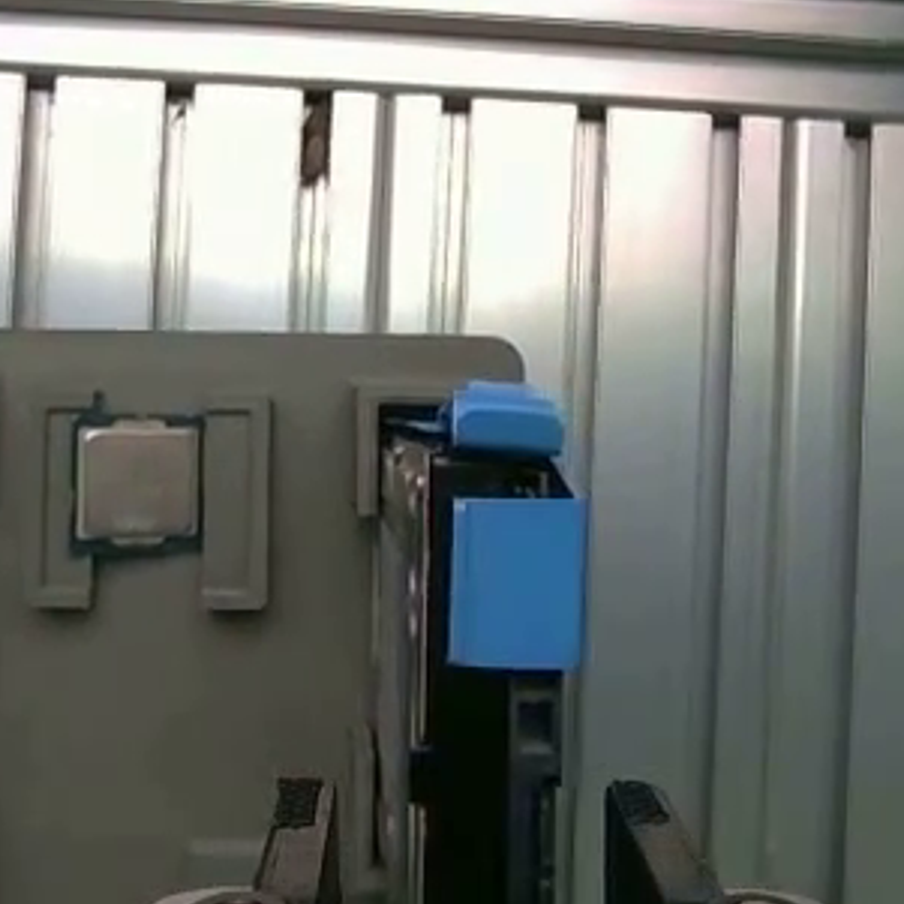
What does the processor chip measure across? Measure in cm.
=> 3.3 centimetres
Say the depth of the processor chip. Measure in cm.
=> 32.2 centimetres
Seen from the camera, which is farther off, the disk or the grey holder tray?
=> the grey holder tray
